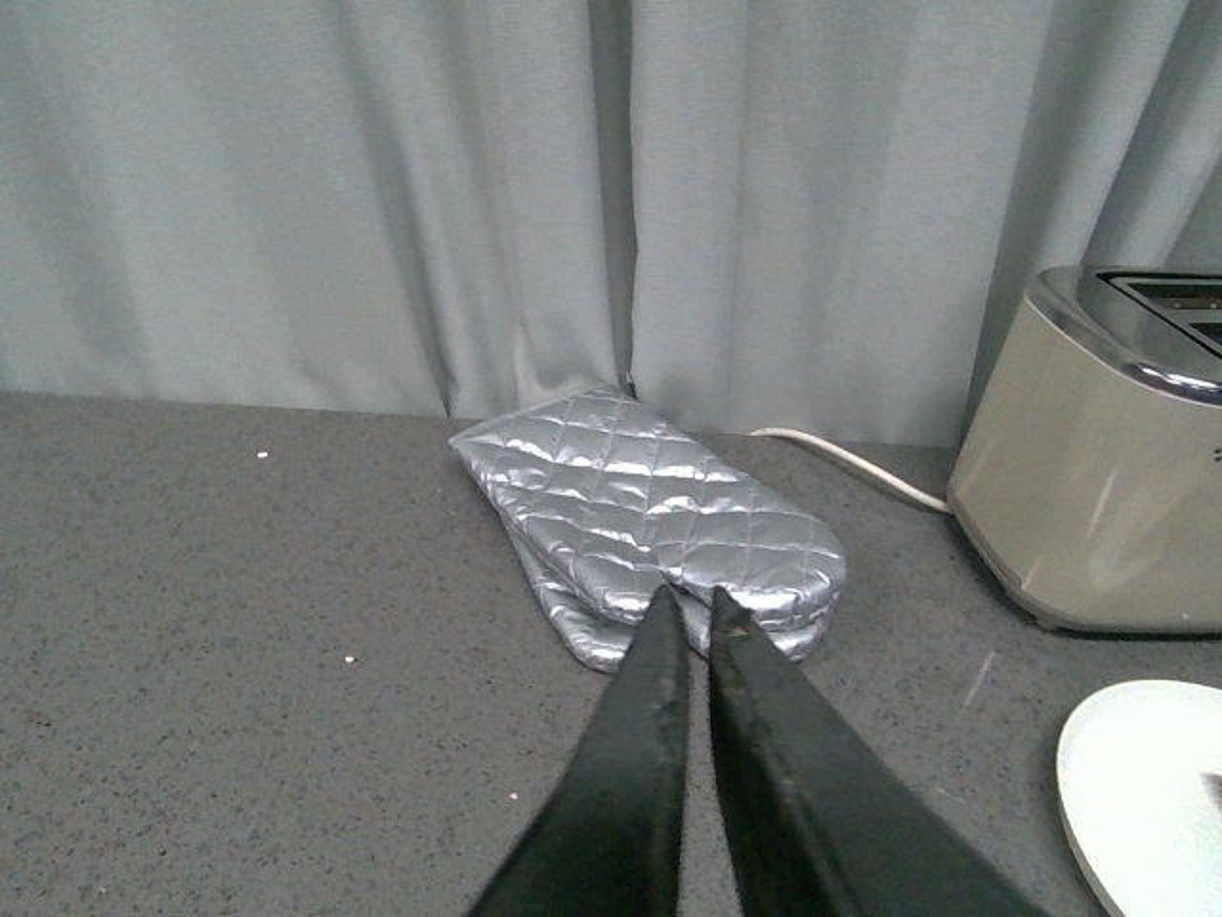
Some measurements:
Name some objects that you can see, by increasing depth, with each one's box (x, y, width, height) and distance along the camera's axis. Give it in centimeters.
1. white plate: [1058, 680, 164, 237]; 38.7 cm
2. beige toaster: [949, 267, 273, 365]; 41.4 cm
3. silver quilted oven mitt: [451, 386, 395, 285]; 50.0 cm
4. gray curtain: [0, 0, 1222, 445]; 53.2 cm

